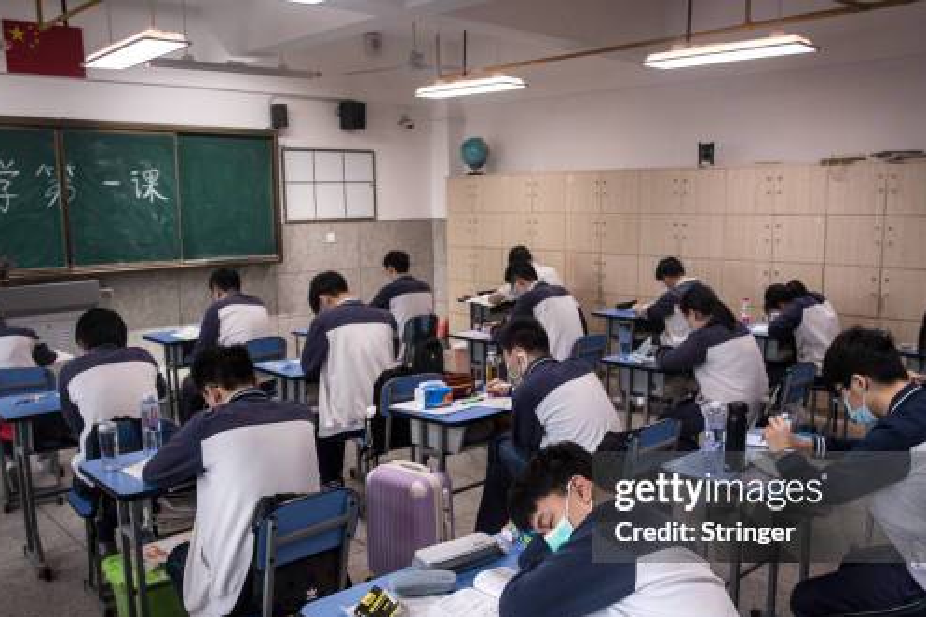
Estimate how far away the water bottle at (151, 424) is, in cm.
386.3
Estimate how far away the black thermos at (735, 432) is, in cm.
369.9
